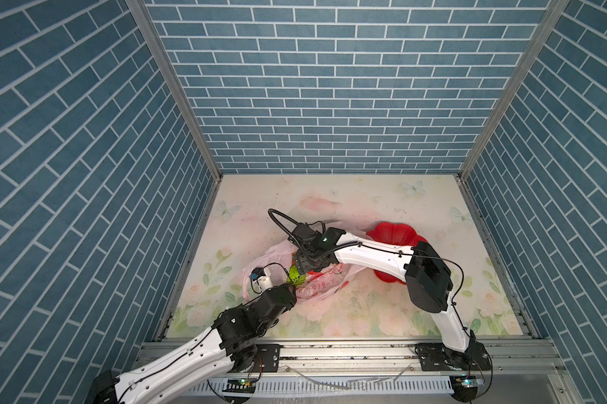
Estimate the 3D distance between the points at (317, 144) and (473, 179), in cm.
74.8
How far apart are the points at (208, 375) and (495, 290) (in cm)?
90.1
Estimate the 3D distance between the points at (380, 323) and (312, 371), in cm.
24.4
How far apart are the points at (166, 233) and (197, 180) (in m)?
0.290
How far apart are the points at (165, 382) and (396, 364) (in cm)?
57.8
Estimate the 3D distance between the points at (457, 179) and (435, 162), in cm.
14.5
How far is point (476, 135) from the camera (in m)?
1.115
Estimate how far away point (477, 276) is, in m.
0.924
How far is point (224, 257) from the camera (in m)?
0.960
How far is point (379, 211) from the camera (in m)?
1.104
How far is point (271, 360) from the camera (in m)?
0.744
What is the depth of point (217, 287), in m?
0.889
